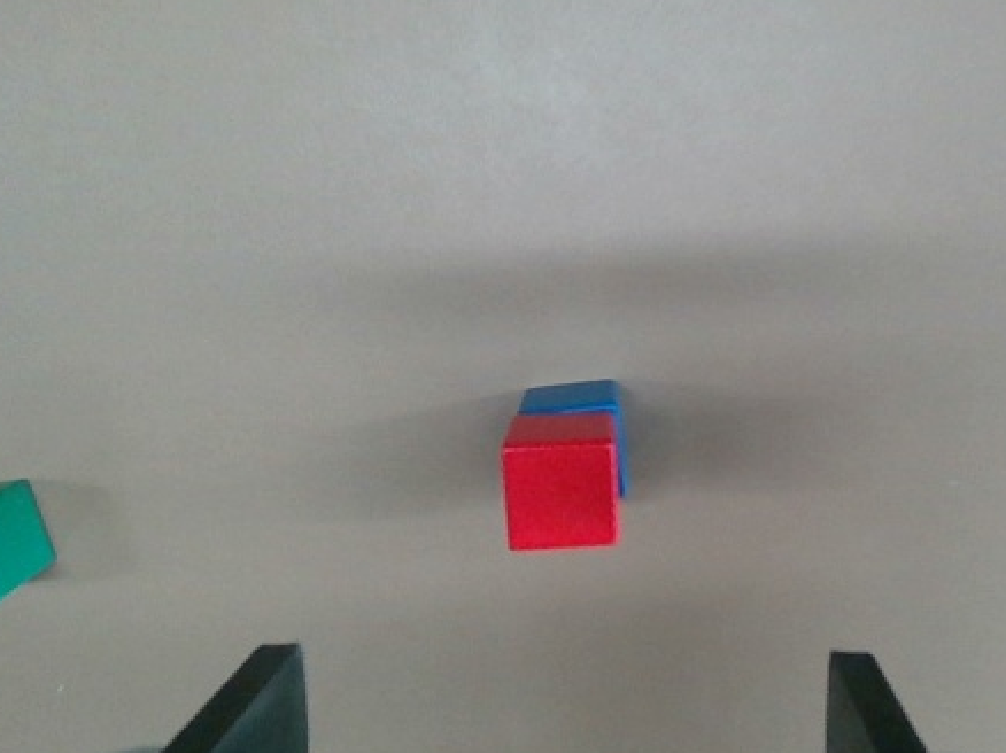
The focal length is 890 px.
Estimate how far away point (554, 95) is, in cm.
44.6
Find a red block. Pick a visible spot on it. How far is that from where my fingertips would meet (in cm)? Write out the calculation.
Where the fingertips would meet: pixel (574, 669), depth ≈ 16.4 cm
Red block: pixel (559, 457), depth ≈ 38.0 cm
Forward = object depth − fingertip depth = 38.0 − 16.4 = 21.6 cm
Right of the fingertips ≈ -2.1 cm
Down from the fingertips ≈ -1.2 cm
Distance = √(forward² + right² + down²) = √(21.6² + (-2.1)² + (-1.2)²) = 21.7 cm
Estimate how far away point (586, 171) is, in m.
0.454
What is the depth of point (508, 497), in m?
0.383
